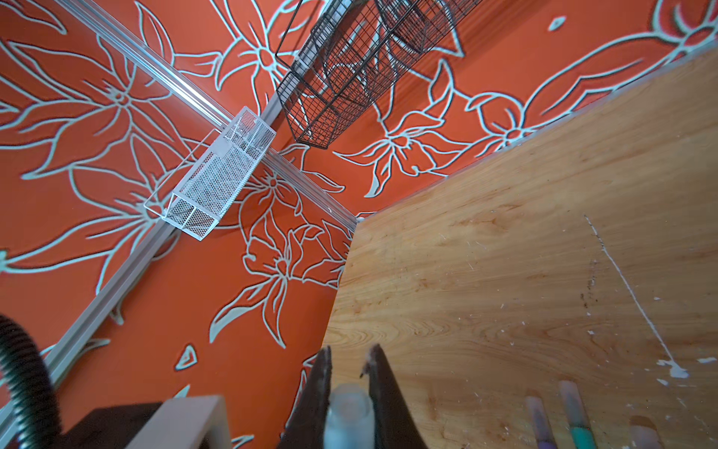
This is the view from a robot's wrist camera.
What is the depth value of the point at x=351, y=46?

The camera is 45.6 cm from the point at x=351, y=46.

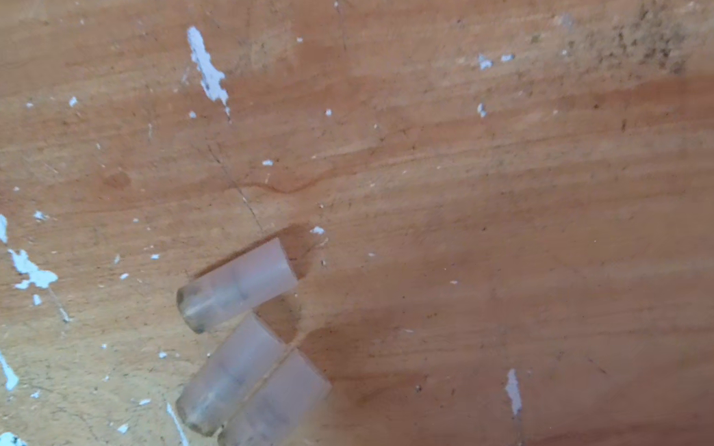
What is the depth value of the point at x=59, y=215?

The camera is 14.9 cm from the point at x=59, y=215.

